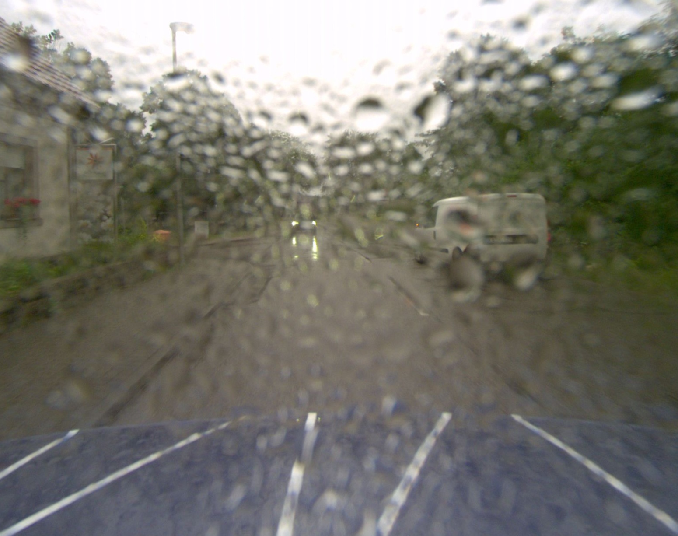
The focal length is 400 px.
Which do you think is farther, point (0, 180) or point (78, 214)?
point (78, 214)

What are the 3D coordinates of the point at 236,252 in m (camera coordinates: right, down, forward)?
(-4.47, -0.71, 16.96)

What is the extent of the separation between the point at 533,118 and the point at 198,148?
26238mm

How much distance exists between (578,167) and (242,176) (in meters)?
23.7

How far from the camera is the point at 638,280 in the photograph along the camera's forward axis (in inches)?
298

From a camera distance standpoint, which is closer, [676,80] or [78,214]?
[676,80]

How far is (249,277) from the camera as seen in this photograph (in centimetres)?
1001

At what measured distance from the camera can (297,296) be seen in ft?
25.8

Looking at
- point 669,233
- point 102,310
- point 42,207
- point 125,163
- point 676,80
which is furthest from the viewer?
point 125,163

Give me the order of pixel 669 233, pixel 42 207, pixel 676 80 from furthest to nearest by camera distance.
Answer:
pixel 42 207 > pixel 669 233 > pixel 676 80

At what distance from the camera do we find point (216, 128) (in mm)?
33806

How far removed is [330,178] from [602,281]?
53.4 metres

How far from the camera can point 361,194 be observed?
2233 inches

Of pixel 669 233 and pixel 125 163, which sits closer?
pixel 669 233

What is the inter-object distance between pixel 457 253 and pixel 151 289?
21.4ft

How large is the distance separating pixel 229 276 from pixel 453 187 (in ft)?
41.7

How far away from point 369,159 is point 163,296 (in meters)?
52.8

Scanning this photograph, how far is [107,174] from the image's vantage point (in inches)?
334

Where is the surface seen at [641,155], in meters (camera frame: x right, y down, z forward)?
(6.87, -2.58, 9.30)

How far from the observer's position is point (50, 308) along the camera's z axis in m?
5.41

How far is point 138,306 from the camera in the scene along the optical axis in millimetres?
6697

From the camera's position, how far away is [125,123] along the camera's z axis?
27538 mm

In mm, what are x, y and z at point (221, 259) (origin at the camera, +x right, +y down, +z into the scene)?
(-4466, -339, 14807)
